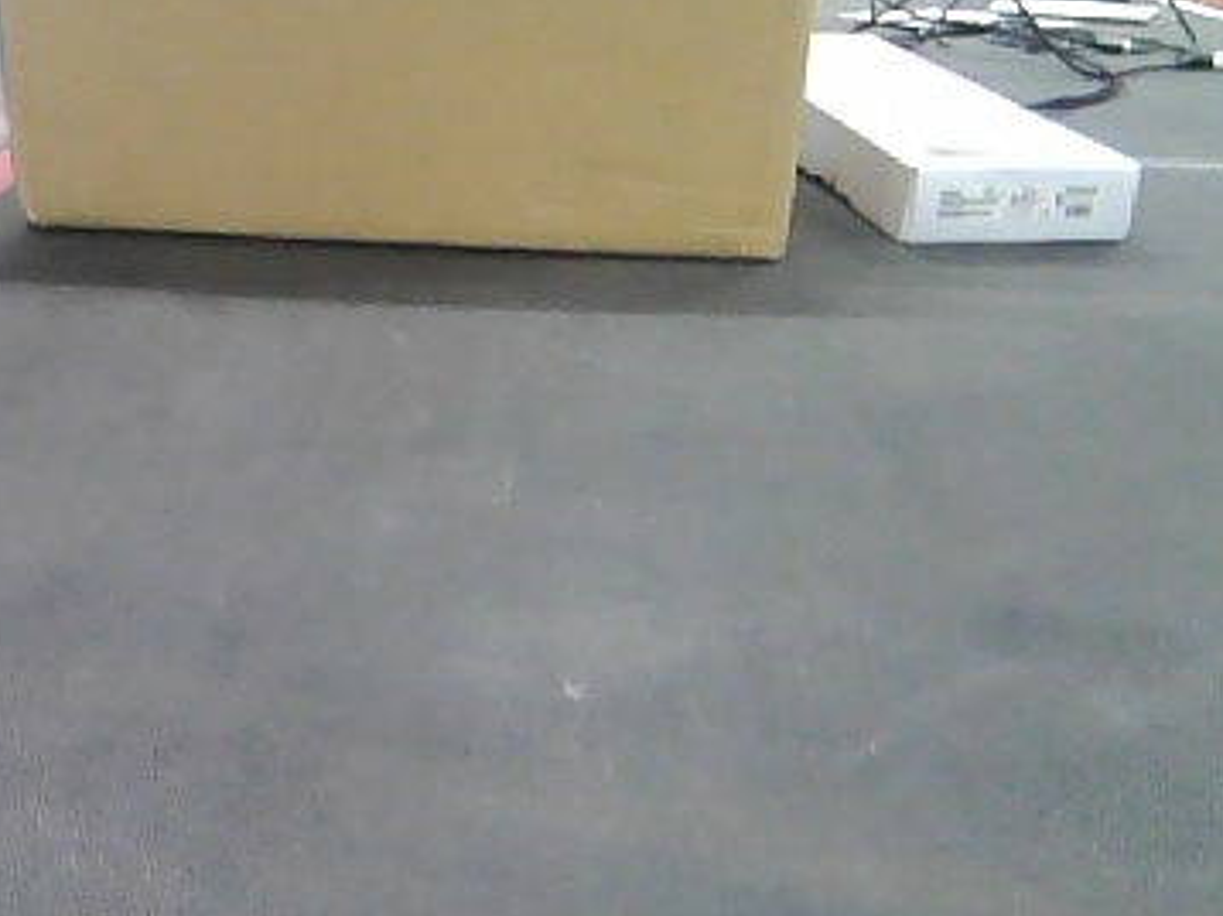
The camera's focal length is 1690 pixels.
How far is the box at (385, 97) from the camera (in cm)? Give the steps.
Real size: about 45.0 cm
Opposite edges: (8, 97), (801, 97)
Size in the image = 801 - 8 = 793 px
Depth = focal length * real size / size in the image = 1690 * 45.0 / 793 = 95.9 cm
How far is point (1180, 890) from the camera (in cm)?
41.9
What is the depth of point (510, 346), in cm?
83.1
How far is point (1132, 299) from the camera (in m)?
0.926
